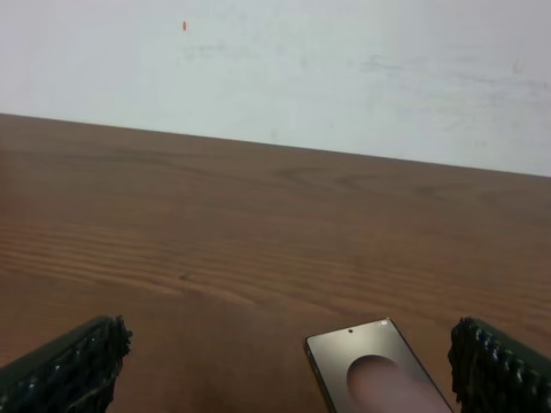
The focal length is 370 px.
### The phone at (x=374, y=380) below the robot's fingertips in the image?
Yes.

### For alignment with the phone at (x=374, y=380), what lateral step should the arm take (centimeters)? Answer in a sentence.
The lateral offset of the phone at (x=374, y=380) from the gripper fingertips is 5.9 centimeters right.

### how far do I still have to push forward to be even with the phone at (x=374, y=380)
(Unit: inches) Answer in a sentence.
Along where the gripper points, the separation between its tips and the phone at (x=374, y=380) is 4.2 inches.

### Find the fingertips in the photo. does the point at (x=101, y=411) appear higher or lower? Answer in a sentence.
In the photo, the point at (x=101, y=411) appears lower than the fingertips.

